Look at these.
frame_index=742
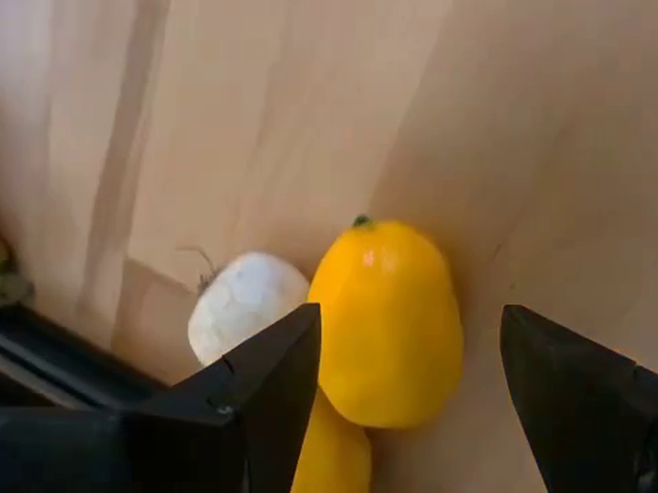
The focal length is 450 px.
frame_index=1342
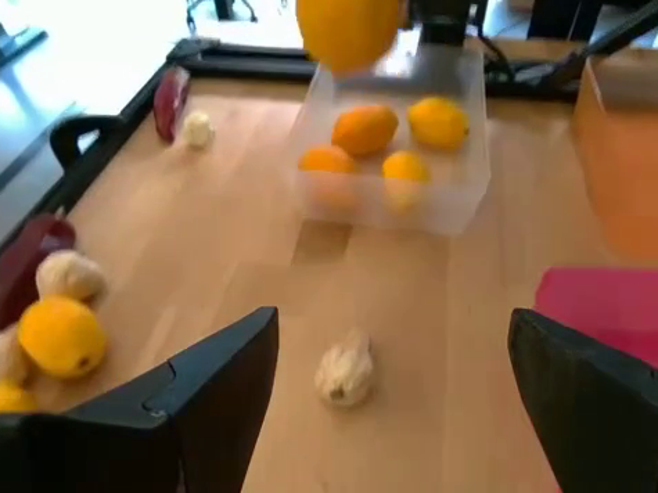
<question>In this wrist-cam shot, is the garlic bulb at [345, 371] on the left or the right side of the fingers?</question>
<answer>From what I can see, left.</answer>
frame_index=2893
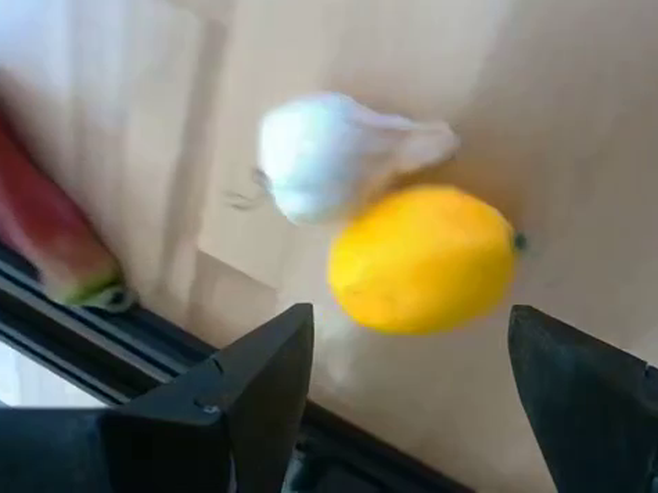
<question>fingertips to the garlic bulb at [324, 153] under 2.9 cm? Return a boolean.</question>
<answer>false</answer>
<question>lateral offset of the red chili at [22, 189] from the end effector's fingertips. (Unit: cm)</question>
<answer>18.1 cm to the left, approximately.</answer>
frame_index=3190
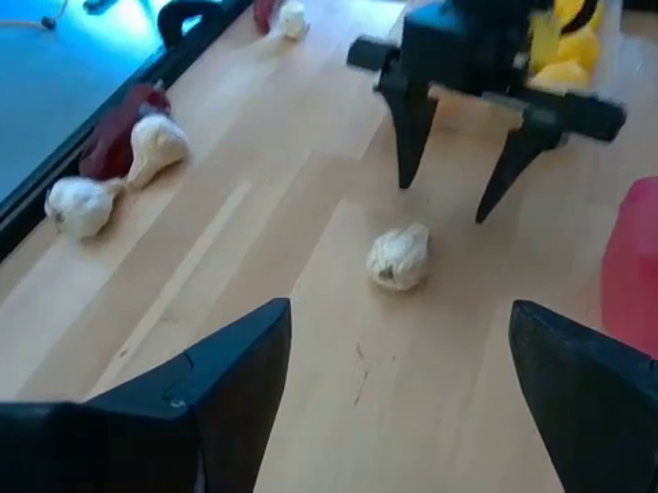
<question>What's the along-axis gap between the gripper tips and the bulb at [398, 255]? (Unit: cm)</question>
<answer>Something like 17.9 cm.</answer>
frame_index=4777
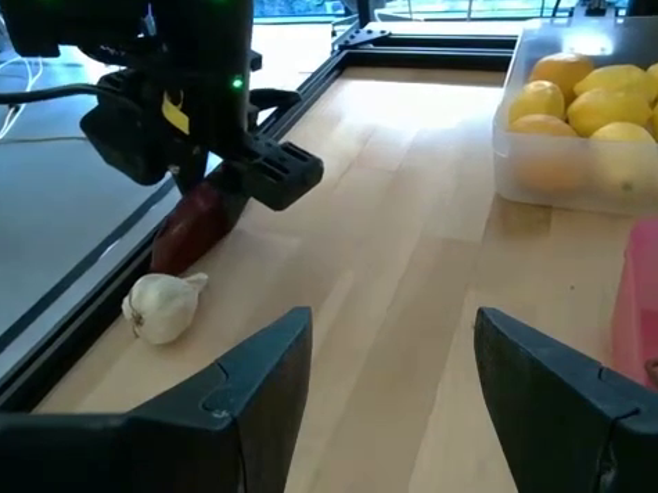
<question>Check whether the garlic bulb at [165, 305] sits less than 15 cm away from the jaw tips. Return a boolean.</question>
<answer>false</answer>
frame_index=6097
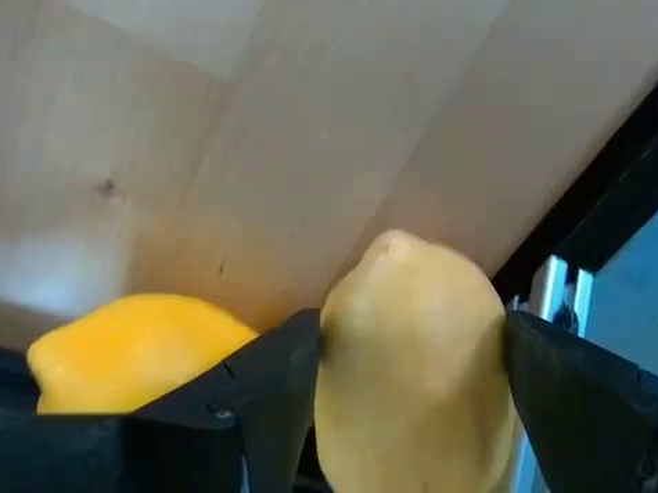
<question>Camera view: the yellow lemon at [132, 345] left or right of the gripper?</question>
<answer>The yellow lemon at [132, 345]? left.</answer>
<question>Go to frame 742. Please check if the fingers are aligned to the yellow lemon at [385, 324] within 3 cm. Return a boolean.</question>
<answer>true</answer>
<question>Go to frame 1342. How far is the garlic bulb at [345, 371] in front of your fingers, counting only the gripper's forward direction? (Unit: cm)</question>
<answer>I'd say 15.5 cm.</answer>
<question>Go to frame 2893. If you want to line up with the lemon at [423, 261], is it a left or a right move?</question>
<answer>Pretty sure it's right.</answer>
